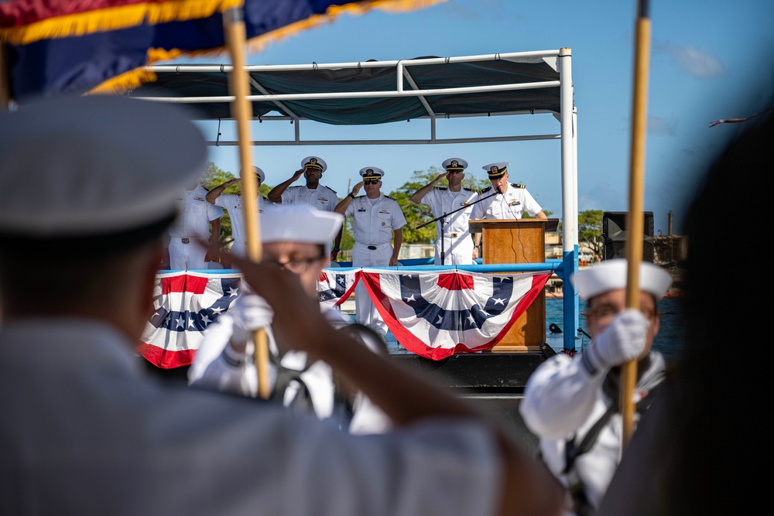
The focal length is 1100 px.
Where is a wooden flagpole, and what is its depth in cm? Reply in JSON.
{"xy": [244, 162], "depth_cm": 316.0}
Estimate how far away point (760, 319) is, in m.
2.315
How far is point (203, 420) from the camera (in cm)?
232.1
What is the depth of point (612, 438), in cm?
342.9
